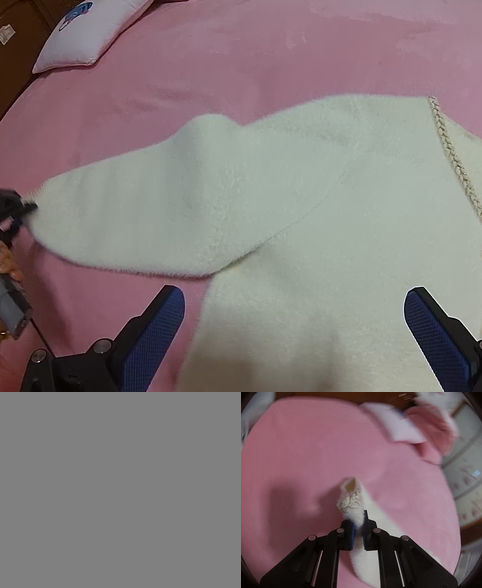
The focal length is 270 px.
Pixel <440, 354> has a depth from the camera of 6.1 cm.
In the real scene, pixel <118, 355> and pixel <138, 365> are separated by 1.0 cm, point to point.
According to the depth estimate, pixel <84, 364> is 7.2 cm from the camera.
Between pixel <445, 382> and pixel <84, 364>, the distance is 12.9 cm.
